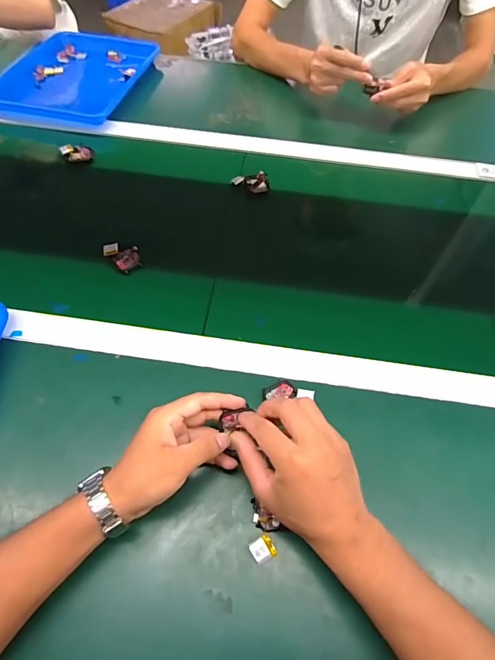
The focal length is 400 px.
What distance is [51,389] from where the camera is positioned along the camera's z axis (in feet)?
1.454

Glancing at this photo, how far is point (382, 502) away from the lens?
40.0 cm

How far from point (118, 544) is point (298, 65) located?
0.853 m

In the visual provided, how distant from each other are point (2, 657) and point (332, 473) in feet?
0.970

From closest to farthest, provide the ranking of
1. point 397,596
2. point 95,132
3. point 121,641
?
point 397,596 < point 121,641 < point 95,132

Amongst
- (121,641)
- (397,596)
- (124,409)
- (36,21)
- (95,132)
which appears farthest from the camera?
(36,21)

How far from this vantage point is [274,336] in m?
0.650

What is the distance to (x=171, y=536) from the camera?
0.372 meters

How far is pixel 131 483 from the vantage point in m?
0.332

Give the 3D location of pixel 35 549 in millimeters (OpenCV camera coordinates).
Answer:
(-166, 172, 311)

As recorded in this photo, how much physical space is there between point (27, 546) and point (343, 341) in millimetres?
478

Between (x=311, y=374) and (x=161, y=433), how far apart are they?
0.208m

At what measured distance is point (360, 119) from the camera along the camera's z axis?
96.5cm

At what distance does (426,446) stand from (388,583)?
6.67 inches

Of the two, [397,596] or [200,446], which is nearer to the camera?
[397,596]

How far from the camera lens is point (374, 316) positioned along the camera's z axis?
60.8 centimetres

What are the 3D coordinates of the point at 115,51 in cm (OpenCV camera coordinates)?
(-28.0, -59.1, 84.4)

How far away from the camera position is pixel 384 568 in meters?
0.304

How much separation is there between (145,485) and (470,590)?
1.003 feet

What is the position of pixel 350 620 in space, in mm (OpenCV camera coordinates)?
(90, 252, 344)

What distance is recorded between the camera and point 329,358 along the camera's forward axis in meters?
0.553

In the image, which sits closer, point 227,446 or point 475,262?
point 227,446

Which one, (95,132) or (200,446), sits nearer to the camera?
(200,446)
